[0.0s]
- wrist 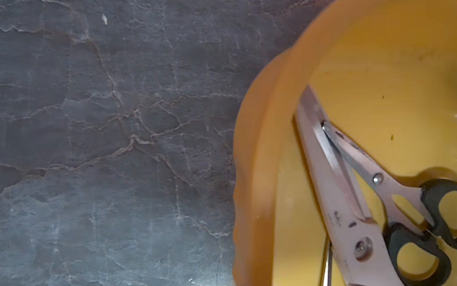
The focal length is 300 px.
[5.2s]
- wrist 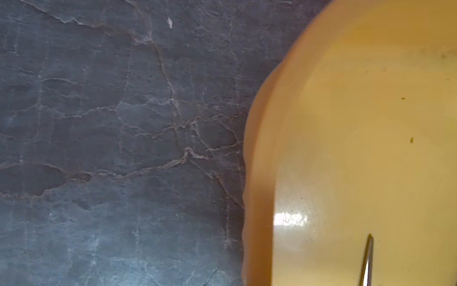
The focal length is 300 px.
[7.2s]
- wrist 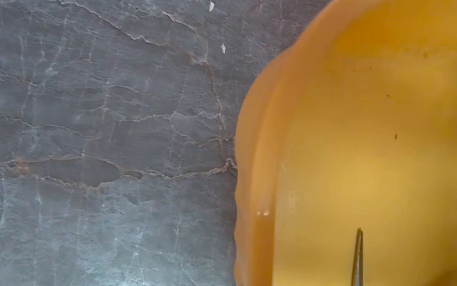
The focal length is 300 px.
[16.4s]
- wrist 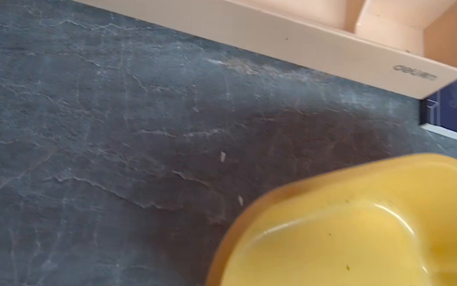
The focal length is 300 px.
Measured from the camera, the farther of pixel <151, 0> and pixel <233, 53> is pixel <233, 53>.
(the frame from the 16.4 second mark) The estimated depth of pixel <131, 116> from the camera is 199 mm.
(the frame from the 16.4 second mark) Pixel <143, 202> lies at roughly 186 mm from the camera.
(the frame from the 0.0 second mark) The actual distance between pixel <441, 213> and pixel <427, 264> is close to 30 mm.
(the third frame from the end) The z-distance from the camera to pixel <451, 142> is 151 mm.
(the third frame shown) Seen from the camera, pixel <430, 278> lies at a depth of 165 mm.
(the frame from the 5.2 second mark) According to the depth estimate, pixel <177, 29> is 180 mm from the camera.
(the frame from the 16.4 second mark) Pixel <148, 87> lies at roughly 206 mm from the camera.
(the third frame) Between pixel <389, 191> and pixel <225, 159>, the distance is 100 mm.
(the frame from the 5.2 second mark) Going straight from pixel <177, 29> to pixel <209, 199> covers 97 mm.
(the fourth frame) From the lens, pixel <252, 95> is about 213 mm away.
